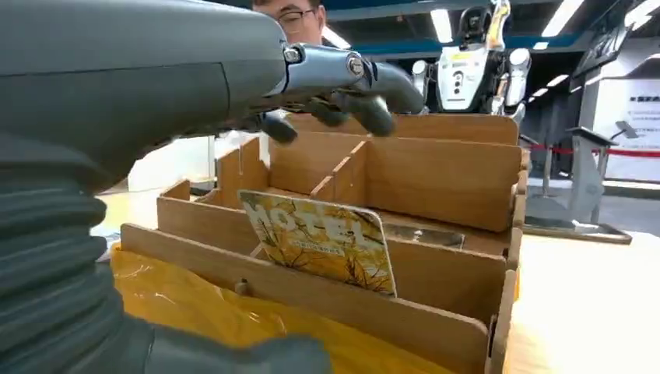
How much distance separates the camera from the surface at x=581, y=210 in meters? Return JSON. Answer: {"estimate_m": 3.0}
